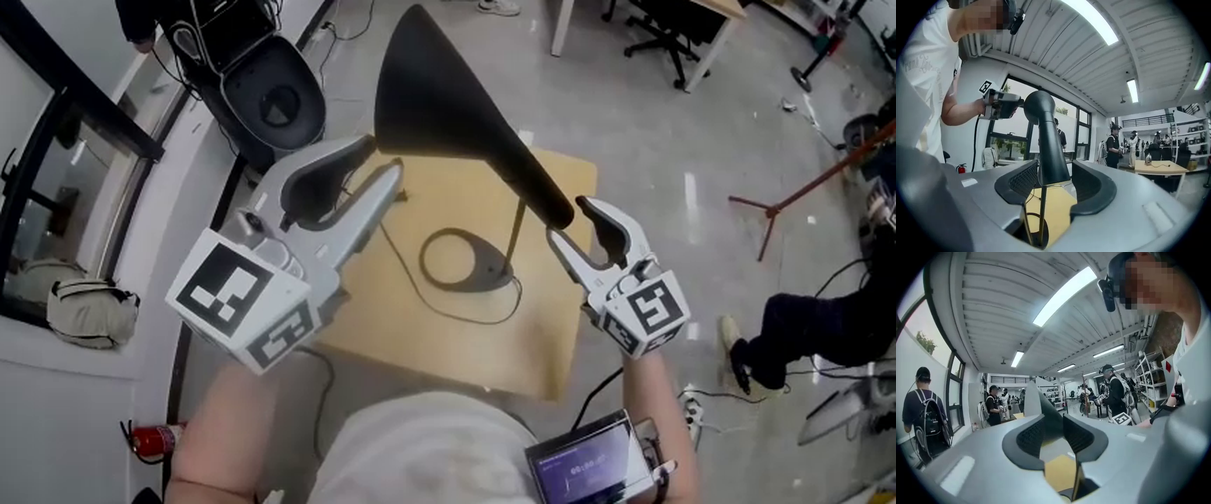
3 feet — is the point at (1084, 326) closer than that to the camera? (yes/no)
no
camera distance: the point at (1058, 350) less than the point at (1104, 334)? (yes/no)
no
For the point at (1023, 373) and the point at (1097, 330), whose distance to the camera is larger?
The point at (1023, 373), it's more distant.
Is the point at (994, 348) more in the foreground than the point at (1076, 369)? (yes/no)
yes
